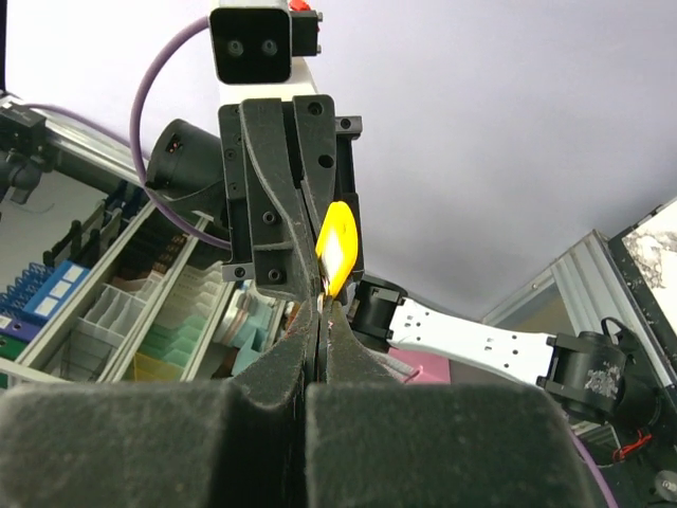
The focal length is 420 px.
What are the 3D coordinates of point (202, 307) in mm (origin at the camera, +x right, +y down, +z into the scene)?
(-799, 294, 2386)

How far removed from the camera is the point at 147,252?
93.98 inches

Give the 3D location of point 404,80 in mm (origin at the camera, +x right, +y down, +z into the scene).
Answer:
(86, -237, 559)

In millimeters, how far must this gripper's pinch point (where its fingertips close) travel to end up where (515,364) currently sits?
381

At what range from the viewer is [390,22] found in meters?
0.514

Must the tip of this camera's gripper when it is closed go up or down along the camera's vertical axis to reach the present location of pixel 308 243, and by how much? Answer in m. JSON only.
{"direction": "up", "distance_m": 0.025}

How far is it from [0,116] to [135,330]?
159.3cm

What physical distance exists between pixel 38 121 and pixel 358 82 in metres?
0.479

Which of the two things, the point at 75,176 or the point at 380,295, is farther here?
the point at 75,176

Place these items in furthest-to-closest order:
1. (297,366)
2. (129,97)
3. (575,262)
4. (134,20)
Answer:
(575,262) → (129,97) → (134,20) → (297,366)

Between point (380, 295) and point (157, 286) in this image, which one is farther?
point (157, 286)

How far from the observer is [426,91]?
0.564 m

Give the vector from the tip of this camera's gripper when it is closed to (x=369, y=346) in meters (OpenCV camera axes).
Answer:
(0.044, 0.103, 0.415)

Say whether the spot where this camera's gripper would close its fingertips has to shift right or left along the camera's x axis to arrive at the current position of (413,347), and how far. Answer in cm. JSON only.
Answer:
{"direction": "right", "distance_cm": 9.9}

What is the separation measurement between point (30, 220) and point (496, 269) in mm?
2701

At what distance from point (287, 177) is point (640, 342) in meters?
0.548

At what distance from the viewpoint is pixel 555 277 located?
0.713 metres

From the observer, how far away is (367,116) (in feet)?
1.972

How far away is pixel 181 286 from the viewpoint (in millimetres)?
2430

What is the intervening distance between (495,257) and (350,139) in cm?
57.7

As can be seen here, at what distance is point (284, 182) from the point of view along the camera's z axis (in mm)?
192

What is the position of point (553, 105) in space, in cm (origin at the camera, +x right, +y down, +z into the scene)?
(28.6, -20.3, 55.4)

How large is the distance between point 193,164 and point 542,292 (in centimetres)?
65.2

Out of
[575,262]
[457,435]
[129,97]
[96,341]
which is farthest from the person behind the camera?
[96,341]

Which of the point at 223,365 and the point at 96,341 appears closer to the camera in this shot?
the point at 96,341

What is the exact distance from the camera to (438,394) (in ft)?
0.111

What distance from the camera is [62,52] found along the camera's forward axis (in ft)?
1.941
